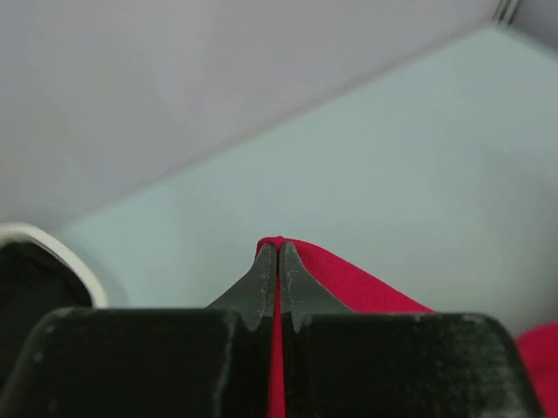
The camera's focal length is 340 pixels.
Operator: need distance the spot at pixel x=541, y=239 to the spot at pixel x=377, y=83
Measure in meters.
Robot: 0.367m.
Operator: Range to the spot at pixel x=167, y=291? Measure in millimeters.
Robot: 441mm.
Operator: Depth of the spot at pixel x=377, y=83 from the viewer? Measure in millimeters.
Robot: 621mm.
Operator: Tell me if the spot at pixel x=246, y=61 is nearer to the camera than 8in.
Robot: Nope.
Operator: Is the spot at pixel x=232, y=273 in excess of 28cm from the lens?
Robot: Yep.
